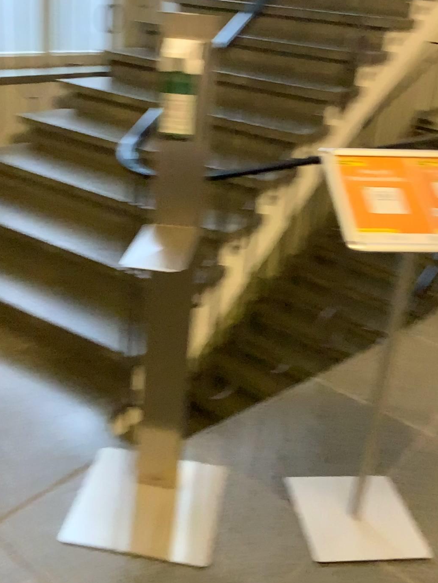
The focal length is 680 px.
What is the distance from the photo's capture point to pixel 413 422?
2.51 m

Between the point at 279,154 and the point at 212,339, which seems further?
the point at 279,154

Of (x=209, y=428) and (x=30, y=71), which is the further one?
(x=30, y=71)

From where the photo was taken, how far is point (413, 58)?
3.84m

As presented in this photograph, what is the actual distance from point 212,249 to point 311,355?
701 millimetres

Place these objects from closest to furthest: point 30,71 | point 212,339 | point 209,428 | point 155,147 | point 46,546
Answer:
point 155,147 → point 46,546 → point 209,428 → point 212,339 → point 30,71

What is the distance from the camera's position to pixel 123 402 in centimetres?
229

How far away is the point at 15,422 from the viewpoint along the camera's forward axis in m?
2.28

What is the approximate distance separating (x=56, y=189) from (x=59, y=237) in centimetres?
54

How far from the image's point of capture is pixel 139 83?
3.96 meters

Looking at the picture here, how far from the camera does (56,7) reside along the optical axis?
12.6 ft

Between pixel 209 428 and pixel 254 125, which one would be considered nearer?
pixel 209 428

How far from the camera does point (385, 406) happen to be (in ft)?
8.48

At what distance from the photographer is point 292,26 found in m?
3.96

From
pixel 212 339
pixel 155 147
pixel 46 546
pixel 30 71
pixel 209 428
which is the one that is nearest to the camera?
pixel 155 147

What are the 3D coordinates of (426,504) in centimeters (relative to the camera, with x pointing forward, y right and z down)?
(211, 63, 65)

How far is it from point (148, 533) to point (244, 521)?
0.90 feet

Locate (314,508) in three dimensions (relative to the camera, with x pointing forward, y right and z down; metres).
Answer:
(2.03, 0.28, 0.64)

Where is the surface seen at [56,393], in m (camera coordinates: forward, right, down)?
(2.47, -0.59, 0.37)

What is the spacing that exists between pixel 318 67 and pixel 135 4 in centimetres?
167

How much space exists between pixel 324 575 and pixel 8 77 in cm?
318

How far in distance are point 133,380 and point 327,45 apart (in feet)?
8.19

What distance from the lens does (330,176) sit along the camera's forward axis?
62.8 inches
